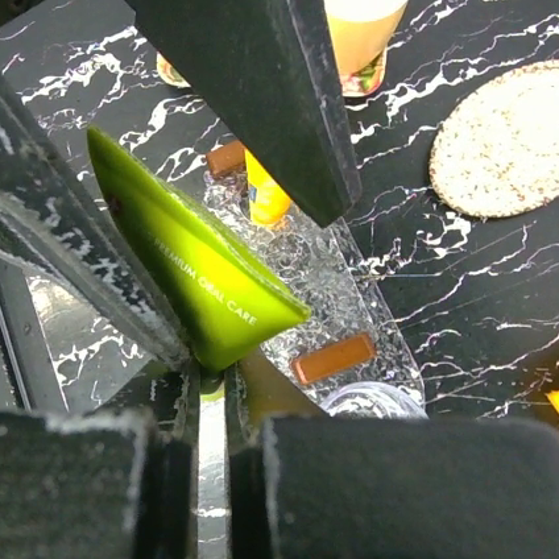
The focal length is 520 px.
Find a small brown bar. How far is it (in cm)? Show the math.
Pixel: (352, 351)
Endpoints: (295, 374), (372, 343)
Size in pixels = √((372 − 295)² + (374 − 343)²) = 83 px
Real size ≈ 5.8 cm
Distance = focal length × real size / size in pixels = 520 × 5.8 / 83 = 36.3 cm
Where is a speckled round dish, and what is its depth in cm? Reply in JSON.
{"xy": [522, 140], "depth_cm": 44.9}
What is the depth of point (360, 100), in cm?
48.0
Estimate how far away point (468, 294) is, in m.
0.44
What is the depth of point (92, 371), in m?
0.47
